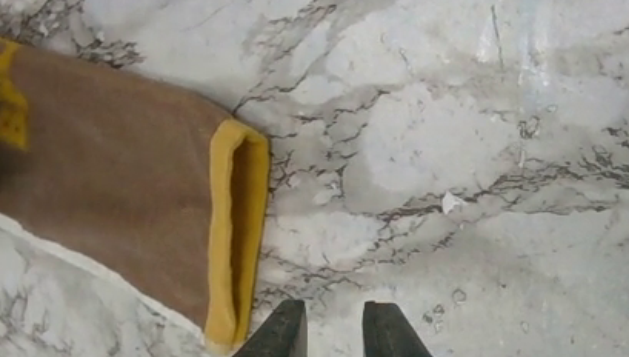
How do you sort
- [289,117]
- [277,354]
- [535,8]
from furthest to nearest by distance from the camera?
[289,117], [535,8], [277,354]

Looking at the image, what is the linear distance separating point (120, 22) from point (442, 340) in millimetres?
236

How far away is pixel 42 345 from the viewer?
1.555ft

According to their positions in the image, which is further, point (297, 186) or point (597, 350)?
point (297, 186)

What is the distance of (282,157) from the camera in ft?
1.012

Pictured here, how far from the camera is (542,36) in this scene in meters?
0.226

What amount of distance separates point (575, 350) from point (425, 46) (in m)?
0.126

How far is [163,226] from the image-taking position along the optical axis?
35.4cm

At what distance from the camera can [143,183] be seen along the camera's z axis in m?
0.360

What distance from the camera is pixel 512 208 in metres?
0.240

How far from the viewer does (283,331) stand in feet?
0.386

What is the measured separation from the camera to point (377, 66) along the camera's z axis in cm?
26.9

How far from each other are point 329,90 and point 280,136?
3.5 cm

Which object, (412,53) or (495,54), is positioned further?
(412,53)

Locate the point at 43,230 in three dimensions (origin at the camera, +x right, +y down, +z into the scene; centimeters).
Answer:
(-16.9, 3.3, 43.0)

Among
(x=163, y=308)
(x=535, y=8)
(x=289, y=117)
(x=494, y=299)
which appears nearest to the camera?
(x=535, y=8)

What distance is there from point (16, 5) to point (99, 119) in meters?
0.112

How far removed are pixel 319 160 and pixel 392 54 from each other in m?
0.059

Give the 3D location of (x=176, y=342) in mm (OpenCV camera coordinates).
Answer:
(-77, 93, 378)

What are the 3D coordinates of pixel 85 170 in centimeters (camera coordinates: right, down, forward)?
(-12.9, -0.4, 39.0)

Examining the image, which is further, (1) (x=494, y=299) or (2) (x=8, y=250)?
(2) (x=8, y=250)

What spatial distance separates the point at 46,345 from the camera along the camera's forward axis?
47.2cm
